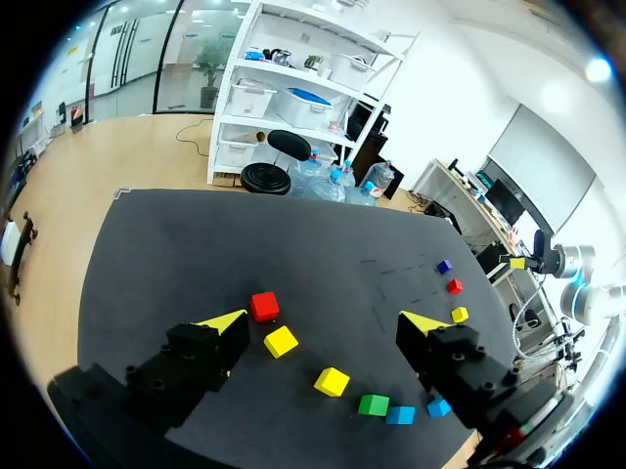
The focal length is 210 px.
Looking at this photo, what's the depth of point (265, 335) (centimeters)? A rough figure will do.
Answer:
25 cm
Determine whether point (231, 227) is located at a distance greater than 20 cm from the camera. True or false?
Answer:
true
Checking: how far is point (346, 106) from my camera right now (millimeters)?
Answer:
1676 mm
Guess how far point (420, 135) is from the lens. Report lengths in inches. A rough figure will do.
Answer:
82 in
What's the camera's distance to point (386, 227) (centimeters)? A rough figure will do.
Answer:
55 cm
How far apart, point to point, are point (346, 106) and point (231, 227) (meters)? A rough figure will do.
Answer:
1.88 m
